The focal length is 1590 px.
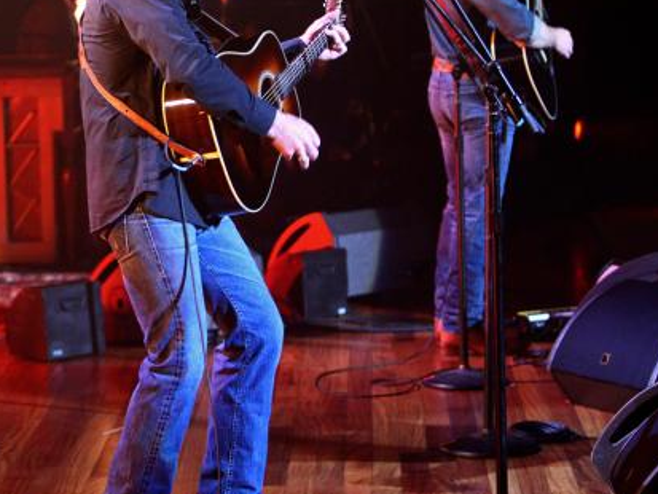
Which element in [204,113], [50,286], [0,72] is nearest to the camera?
[204,113]

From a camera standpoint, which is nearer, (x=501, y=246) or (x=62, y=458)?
(x=501, y=246)

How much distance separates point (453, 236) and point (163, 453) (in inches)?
115

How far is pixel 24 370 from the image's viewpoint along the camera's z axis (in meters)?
6.47

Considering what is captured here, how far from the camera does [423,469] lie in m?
4.99

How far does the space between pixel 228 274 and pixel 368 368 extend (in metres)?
2.61

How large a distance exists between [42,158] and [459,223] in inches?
151

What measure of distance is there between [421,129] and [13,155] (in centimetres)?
258

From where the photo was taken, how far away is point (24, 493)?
471cm

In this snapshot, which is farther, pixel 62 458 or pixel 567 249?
pixel 567 249

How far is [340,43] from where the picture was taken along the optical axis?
13.5 ft

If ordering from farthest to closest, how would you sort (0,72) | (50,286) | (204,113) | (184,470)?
(0,72), (50,286), (184,470), (204,113)

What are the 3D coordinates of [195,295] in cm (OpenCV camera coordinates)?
(-32, 12, 384)

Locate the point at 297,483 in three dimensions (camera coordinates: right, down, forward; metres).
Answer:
(-0.10, 0.71, 4.82)

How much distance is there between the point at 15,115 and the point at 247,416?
5.72 m

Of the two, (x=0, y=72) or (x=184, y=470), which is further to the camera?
(x=0, y=72)

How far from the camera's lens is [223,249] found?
3970 millimetres

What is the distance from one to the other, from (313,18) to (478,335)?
439 centimetres

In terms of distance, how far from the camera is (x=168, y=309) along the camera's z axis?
12.6 ft

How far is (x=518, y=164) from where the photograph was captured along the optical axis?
9.59 metres

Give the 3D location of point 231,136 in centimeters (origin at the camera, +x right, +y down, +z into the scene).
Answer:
(-23, -27, 384)

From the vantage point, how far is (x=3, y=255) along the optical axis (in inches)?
367

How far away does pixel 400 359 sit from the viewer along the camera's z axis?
21.8ft
